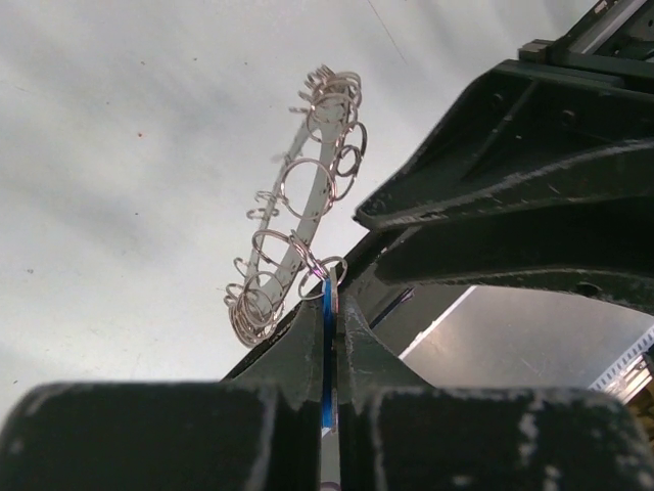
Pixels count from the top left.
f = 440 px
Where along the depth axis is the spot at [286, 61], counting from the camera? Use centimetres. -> 34.4 cm
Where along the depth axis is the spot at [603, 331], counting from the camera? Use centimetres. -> 61.3 cm
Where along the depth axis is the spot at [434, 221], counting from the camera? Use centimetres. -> 15.4 cm
